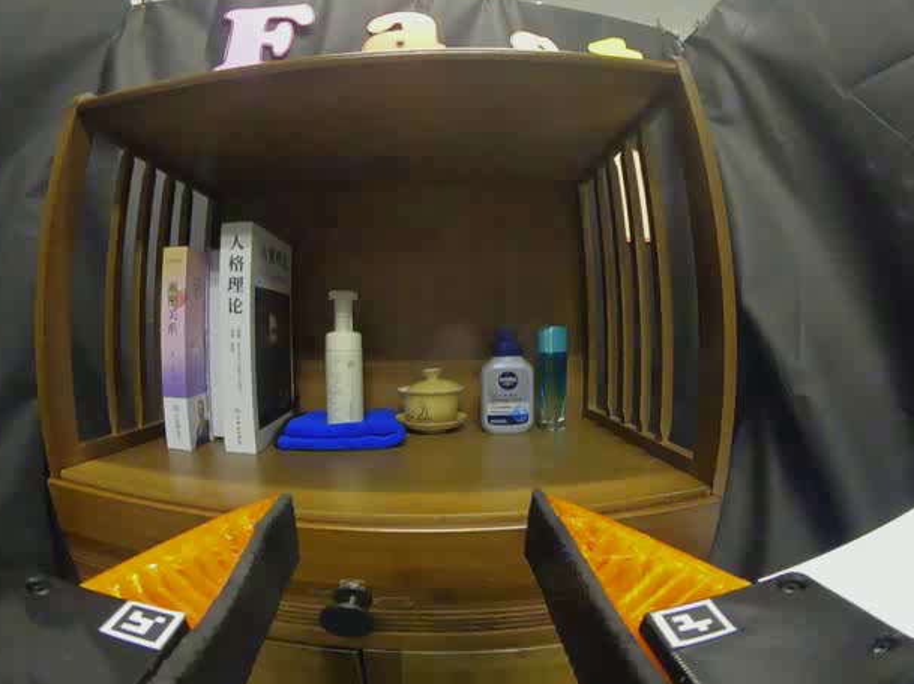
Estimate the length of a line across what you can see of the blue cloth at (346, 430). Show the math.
Physical span ≈ 12.5 cm
Opposite edges: (282, 432), (402, 429)
Span in the image = √((402 − 282)² + (432 − 429)²) = 120 px
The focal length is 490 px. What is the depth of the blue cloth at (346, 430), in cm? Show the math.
Depth = focal length × physical span / span in the image = 490 × 12.5 / 120 = 51.0 cm
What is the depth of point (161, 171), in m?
0.52
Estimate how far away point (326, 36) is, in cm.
150.7
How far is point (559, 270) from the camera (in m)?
0.66
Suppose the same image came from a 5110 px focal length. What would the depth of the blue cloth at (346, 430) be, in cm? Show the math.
Depth = focal length × physical span / span in the image = 5110 × 12.5 / 120 = 532.3 cm
